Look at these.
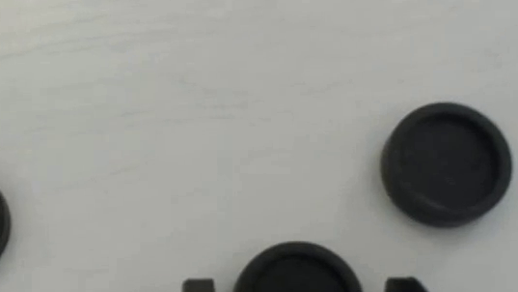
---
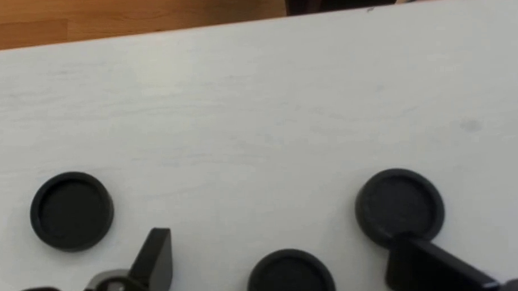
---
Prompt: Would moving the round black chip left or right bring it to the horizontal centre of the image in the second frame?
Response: left

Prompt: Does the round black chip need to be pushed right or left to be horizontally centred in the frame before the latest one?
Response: left

